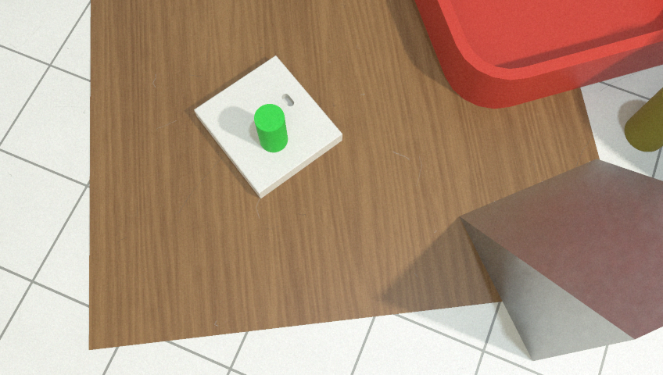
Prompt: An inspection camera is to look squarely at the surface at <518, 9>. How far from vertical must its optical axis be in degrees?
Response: 0 deg

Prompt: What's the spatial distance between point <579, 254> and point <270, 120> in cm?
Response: 15.4 cm

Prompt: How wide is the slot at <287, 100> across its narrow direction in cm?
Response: 0.4 cm

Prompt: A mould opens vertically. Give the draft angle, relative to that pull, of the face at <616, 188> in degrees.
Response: 36 deg

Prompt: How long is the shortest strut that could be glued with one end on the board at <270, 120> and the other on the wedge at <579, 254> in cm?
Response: 7.5 cm

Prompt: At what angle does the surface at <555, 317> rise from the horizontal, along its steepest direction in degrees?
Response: 90 deg

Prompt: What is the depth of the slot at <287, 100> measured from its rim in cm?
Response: 0.5 cm

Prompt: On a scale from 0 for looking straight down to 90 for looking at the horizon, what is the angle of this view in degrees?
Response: 19 deg

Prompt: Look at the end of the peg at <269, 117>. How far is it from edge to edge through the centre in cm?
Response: 1.5 cm

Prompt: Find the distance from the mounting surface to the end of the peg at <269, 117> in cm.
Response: 2.7 cm

